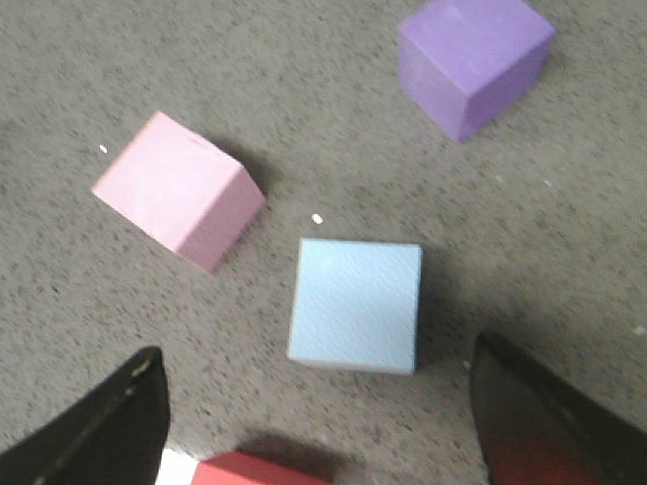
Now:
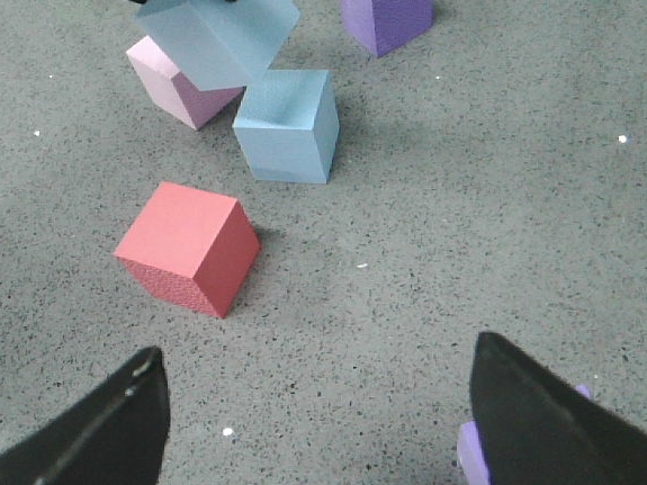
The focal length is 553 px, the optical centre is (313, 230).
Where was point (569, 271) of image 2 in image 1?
out of view
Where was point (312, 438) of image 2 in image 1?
out of view
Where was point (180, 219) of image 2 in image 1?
out of view
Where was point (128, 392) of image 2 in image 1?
on the gripper
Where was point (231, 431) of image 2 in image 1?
out of view
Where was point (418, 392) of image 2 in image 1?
out of view
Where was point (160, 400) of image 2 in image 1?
on the gripper
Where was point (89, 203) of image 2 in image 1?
hidden
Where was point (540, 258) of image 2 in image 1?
out of view
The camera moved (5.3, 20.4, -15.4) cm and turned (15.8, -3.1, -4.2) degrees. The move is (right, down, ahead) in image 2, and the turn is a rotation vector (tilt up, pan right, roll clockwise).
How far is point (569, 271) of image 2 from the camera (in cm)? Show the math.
Same point in image 1: out of view, so can't triangulate
Estimated depth ~ 35.7 cm
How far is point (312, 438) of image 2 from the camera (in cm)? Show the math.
Same point in image 1: out of view, so can't triangulate
Estimated depth ~ 32.7 cm
